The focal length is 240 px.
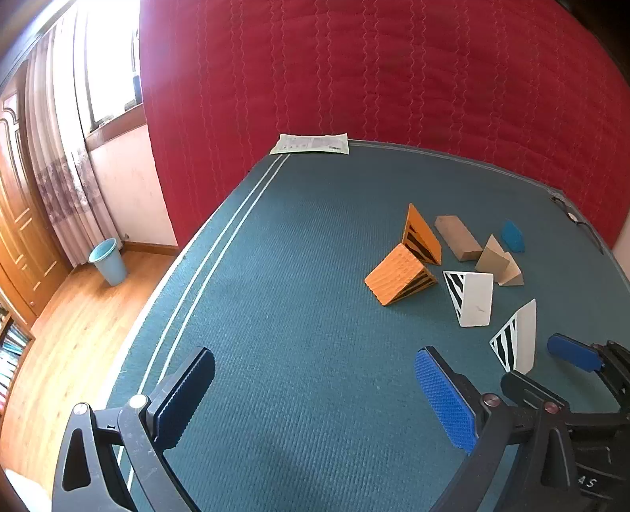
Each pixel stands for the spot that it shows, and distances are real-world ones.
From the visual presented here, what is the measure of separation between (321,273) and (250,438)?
0.449 feet

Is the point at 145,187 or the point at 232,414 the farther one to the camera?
the point at 145,187

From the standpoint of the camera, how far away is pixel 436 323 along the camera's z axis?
0.161 m

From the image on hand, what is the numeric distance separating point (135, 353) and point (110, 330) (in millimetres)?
1271

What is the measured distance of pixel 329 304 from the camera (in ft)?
0.586

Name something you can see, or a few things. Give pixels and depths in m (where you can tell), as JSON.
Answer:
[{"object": "blue bin", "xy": [106, 260], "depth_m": 1.059}, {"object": "red quilted wall", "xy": [394, 70]}, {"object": "paper sheet", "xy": [310, 143], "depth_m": 0.447}]

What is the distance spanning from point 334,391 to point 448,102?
575 mm

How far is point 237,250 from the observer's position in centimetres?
22.8

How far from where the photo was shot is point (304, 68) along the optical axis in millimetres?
420

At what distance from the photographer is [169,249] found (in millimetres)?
1340

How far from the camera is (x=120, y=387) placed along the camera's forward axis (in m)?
0.119

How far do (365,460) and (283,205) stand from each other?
263 millimetres

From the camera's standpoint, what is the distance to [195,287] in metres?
0.195

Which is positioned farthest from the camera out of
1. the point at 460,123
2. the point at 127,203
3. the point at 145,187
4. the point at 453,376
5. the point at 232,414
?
the point at 127,203

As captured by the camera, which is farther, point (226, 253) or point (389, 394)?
point (226, 253)

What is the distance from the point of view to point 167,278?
204mm

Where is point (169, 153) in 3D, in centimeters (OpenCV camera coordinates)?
(-43.6, -32.0, 59.9)

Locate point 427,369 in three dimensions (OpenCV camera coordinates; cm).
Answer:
(5.0, 4.9, 9.1)
